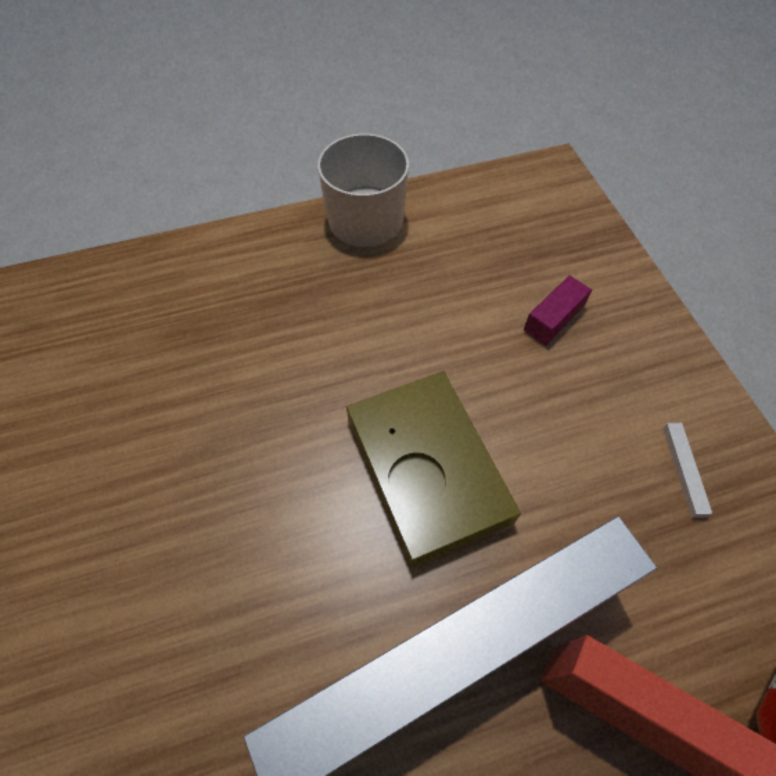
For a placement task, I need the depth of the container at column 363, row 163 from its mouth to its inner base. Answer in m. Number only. 0.055
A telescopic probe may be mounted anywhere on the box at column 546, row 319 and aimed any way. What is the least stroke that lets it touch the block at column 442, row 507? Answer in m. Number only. 0.090
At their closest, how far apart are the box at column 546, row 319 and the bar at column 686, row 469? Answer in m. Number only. 0.110
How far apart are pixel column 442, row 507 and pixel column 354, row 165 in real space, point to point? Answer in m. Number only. 0.333
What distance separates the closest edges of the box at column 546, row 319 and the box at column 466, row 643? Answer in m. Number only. 0.164
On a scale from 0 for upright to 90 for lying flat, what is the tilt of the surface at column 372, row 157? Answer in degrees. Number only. 3
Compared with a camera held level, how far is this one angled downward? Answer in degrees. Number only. 61
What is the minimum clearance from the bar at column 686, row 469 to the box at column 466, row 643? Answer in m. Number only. 0.079
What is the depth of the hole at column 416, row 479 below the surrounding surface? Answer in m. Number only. 0.007
